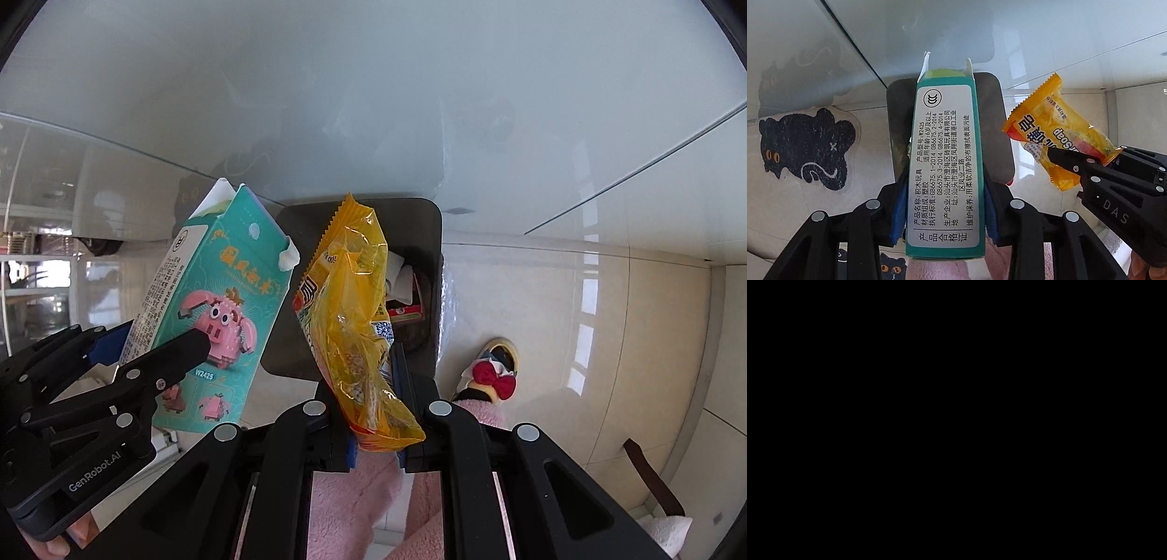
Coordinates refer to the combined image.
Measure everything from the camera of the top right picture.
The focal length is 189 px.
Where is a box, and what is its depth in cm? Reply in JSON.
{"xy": [944, 163], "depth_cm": 9.7}
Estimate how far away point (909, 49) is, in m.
0.212
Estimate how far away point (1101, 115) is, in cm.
82.1
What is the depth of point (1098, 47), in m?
0.204
